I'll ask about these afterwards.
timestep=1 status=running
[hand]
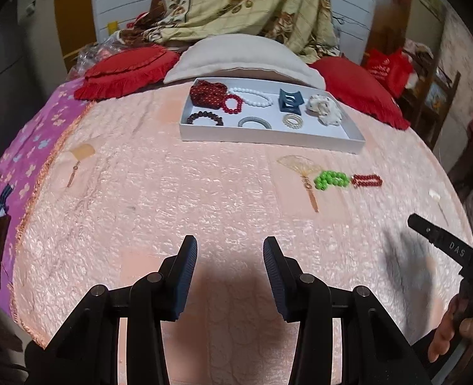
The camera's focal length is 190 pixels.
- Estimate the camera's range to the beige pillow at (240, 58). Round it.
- 0.41 m.
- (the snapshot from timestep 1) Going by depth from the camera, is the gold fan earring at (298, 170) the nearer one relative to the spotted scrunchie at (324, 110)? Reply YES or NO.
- YES.
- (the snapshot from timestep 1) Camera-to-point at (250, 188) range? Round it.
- 0.25 m.
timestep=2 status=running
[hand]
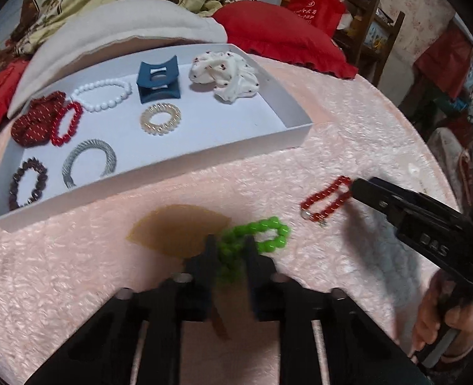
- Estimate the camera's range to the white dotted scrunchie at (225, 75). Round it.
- 0.18 m.
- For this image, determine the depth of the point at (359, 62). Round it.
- 0.79 m.
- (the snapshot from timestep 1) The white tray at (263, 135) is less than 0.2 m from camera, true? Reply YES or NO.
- NO.
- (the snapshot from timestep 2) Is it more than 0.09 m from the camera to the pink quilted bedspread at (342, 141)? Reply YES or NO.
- YES.
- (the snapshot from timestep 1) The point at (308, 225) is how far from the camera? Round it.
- 0.23 m.
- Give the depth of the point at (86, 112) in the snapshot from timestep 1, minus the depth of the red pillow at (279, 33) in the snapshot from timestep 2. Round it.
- 0.07 m.
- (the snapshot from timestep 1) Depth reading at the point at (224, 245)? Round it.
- 0.20 m.
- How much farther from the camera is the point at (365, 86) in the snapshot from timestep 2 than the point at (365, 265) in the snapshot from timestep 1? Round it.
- 0.18 m.
